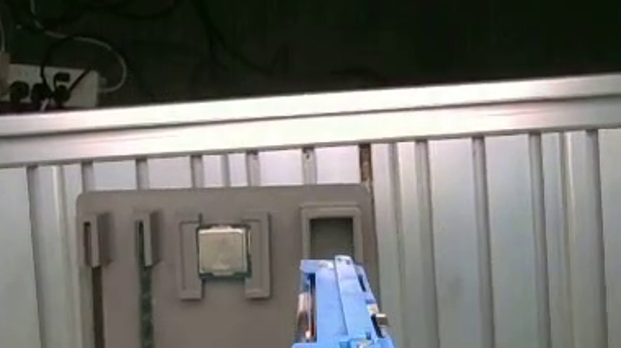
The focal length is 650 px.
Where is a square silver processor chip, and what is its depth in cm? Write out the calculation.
Position in the image: (223, 244)
Edge pixels: (223, 226), (223, 276)
Apparent size = 276 - 226 = 50 px
Actual size ≈ 3.5 cm
Distance = focal length · actual size / apparent size = 650 · 3.5 / 50 = 45.5 cm
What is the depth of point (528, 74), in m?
1.289
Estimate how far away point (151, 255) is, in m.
0.433
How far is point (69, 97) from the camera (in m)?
1.282
